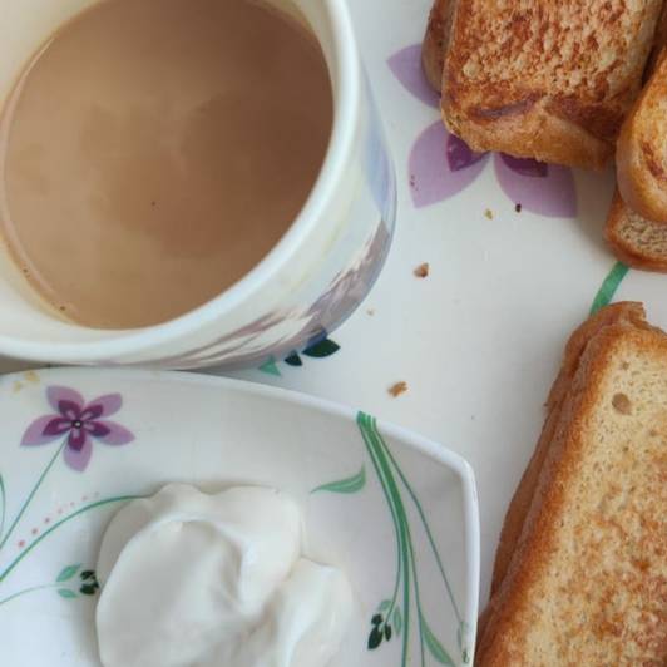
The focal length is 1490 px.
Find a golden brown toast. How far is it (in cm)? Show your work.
Position in the image: (552, 423)
Endpoints: (482, 623), (612, 305)
Span in pixels = √((612 - 482)² + (623 - 305)²) = 344 px
Real span ≈ 8.4 cm
Depth = focal length · real span / span in pixels = 1490 · 8.4 / 344 = 36.4 cm
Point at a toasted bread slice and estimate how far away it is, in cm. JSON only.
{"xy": [635, 502], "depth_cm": 35.9}
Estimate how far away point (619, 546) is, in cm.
35.8
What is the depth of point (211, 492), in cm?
34.6
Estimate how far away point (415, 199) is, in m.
0.376
